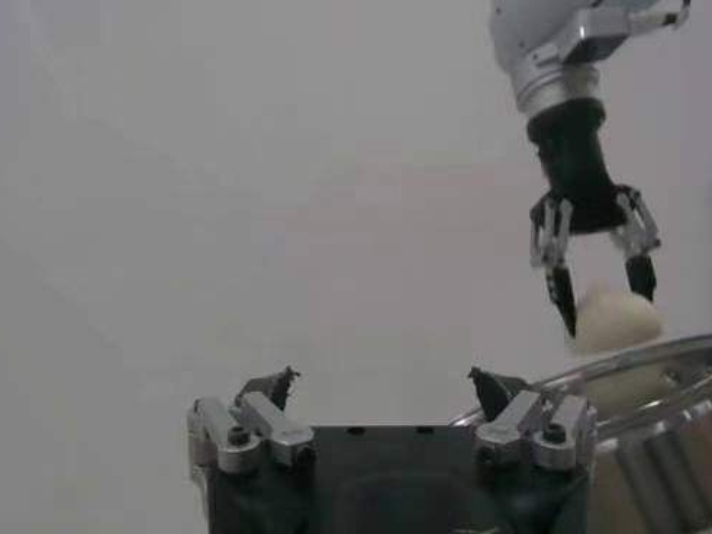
The range from the camera to the surface at (208, 289) is seventy-one centimetres.
As the crow flies, the surface at (572, 308) to the surface at (70, 360) is sixty-three centimetres.
From where the picture was taken, the surface at (292, 283) is about seventy-four centimetres away.
